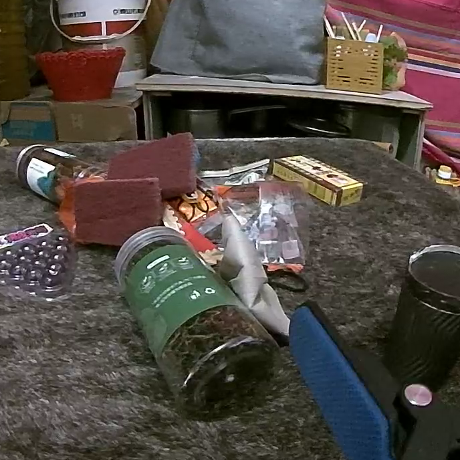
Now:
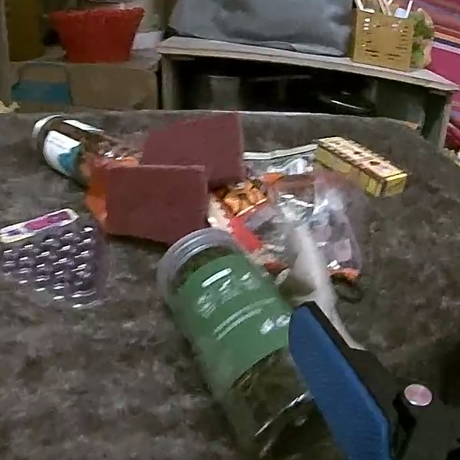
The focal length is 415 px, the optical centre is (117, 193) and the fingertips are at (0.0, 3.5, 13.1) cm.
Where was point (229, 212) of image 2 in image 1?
[183, 219]
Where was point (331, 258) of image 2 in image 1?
[277, 255]
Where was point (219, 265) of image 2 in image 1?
[161, 253]
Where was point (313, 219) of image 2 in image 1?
[261, 223]
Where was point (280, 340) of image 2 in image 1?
[205, 305]
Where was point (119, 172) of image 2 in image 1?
[84, 187]
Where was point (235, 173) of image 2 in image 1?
[187, 184]
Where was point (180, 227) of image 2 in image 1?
[138, 232]
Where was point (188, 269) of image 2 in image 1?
[136, 259]
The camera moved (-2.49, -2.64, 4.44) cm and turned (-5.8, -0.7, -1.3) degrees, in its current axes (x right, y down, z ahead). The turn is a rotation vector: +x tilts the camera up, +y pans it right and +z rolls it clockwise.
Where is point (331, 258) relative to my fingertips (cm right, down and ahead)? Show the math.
In image 1: (277, 255)
Lens distortion: too large to triangulate
Depth by eye: about 27.9 cm
Right of the camera: about 16.1 cm
Down from the camera: about 4.9 cm
Offset = (right, down, depth) - fingertips = (16.1, 4.9, 27.9) - (0.0, 3.5, 13.1) = (16.1, 1.4, 14.8) cm
Would closing now pinch that exact spot? no
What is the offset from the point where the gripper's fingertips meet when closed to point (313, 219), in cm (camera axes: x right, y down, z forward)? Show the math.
In image 1: (261, 223)
Lens distortion: too large to triangulate
Depth by eye: about 30.1 cm
Right of the camera: about 15.5 cm
Down from the camera: about 2.0 cm
Offset = (right, down, depth) - fingertips = (15.5, 2.0, 30.1) - (0.0, 3.5, 13.1) = (15.5, -1.5, 17.0) cm
Would closing now pinch that exact spot? no
